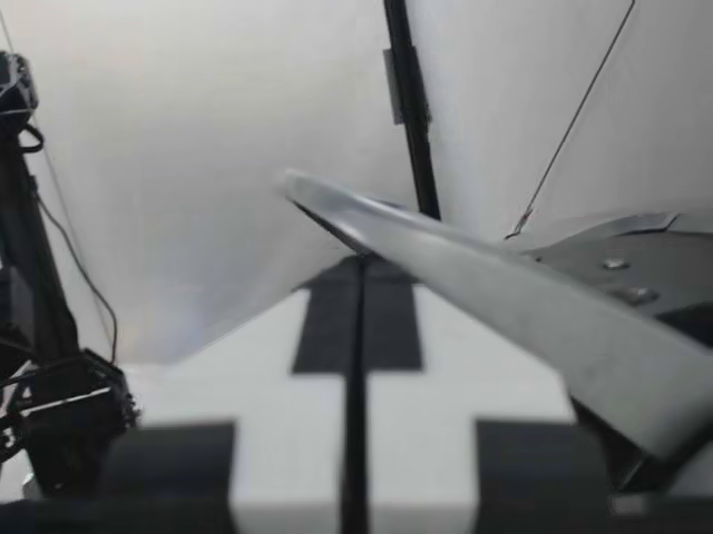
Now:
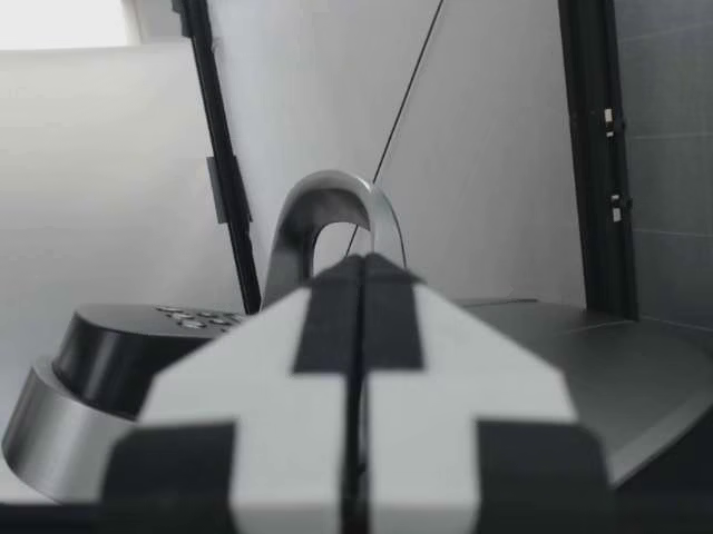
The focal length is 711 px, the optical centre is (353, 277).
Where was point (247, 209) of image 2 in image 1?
[427, 108]
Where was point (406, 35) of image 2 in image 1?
out of view
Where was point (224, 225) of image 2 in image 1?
[401, 126]
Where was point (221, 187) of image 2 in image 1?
[398, 83]
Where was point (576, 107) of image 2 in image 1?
out of view
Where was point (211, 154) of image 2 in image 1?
[388, 45]
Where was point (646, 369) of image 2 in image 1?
out of view
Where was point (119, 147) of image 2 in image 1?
[288, 42]
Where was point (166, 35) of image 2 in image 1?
out of view
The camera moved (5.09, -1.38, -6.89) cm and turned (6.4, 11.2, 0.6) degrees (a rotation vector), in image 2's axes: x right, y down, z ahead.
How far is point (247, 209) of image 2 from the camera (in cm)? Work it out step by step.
Same point in image 1: (427, 108)
Lens distortion: small
Without the rotation = (427, 108) rotated by (-6.4, -11.2, -0.6) degrees = (286, 190)
Parallax in x = 286 - 247 = 39 px
Pixels from centre = 286 - 353 = -67 px
Depth = (focal length * move right - pixels from centre * move ahead) / parallax = (711 * 5.09 - (-67) * (-6.89)) / 39 = (3618.99 - 461.63) / 39 = 3157.36 / 39 = 81.0 cm
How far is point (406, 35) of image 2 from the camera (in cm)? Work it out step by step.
Same point in image 1: out of view, so can't triangulate
Estimated depth ~ 51.8 cm
